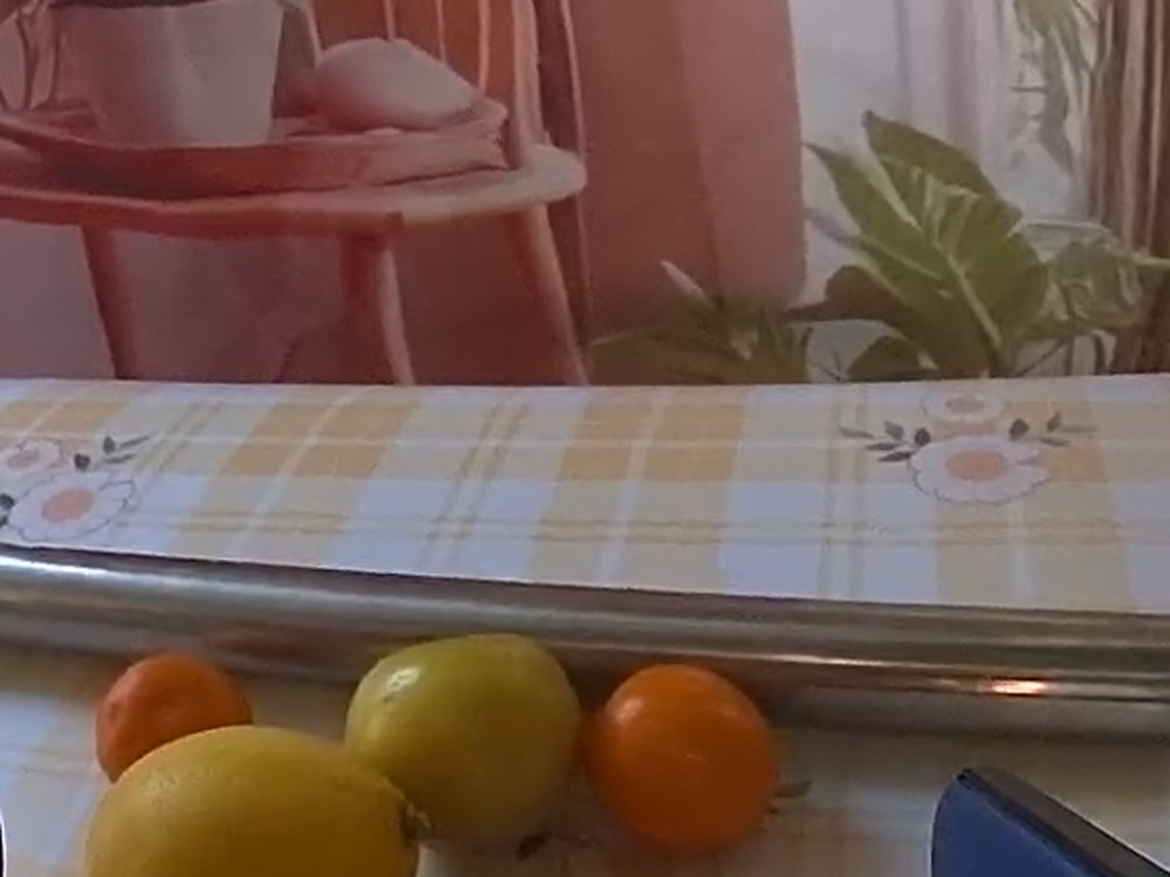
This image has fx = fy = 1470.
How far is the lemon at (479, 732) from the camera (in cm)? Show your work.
Real size ≈ 4.3 cm
Endpoints: (399, 650), (552, 807)
Size in the image = √((552 - 399)² + (807 - 650)²) = 219 px
Depth = focal length · real size / size in the image = 1470 · 4.3 / 219 = 28.9 cm
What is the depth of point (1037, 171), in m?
0.630
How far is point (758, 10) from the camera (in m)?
0.645
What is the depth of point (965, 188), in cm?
65.1
